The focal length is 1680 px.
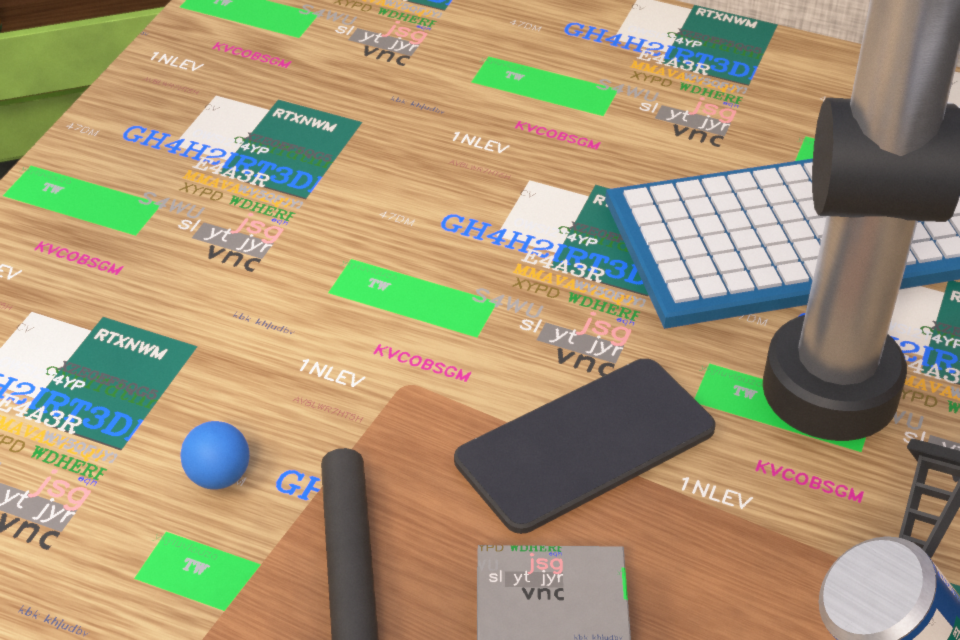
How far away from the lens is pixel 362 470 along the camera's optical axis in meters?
0.970

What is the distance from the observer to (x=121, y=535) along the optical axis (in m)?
0.957

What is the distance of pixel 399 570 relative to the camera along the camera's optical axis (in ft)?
3.093

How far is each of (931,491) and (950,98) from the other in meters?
0.542

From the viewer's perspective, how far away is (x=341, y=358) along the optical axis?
1.060 meters

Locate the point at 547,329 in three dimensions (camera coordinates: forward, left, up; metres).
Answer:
(1.082, -0.044, -0.006)

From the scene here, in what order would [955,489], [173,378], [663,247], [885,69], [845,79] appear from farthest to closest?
1. [845,79]
2. [663,247]
3. [173,378]
4. [885,69]
5. [955,489]

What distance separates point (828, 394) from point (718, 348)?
0.096m

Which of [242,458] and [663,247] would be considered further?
[663,247]

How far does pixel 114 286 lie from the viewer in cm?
110.3

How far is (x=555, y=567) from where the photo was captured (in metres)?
0.911

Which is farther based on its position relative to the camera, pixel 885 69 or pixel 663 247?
pixel 663 247

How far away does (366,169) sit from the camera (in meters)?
1.193

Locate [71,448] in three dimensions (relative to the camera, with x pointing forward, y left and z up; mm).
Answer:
(1003, 245, -77)

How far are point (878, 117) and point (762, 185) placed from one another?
29.0cm

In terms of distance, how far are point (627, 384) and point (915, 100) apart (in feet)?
0.880

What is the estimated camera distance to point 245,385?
1.042m
